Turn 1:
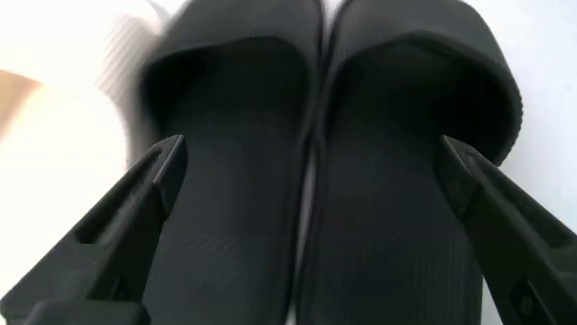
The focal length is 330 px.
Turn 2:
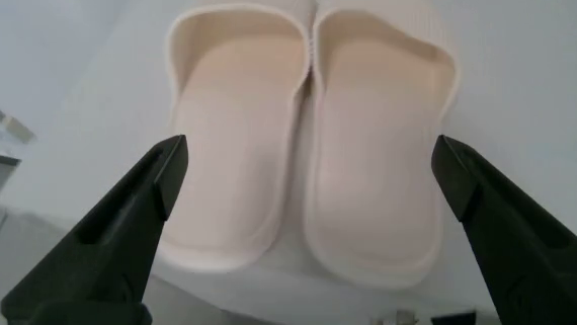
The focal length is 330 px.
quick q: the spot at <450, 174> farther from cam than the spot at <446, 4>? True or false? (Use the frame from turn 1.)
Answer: false
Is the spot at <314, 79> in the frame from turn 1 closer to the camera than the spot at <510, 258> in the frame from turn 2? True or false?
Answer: false
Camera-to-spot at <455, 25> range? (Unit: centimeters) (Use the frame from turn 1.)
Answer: 16.1 centimeters
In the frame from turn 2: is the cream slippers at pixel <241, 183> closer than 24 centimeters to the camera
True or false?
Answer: true
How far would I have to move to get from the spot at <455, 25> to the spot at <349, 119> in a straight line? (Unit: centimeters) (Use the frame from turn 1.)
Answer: 6.9 centimeters
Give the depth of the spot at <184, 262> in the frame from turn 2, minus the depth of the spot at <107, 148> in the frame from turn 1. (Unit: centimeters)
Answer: -2.4 centimeters
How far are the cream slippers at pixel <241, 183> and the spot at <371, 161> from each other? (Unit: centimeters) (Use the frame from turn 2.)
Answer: 7.0 centimeters
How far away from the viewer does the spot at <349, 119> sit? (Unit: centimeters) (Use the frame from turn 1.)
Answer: 18.3 centimeters
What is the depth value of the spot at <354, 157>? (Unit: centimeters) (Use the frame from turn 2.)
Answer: 17.7 centimeters
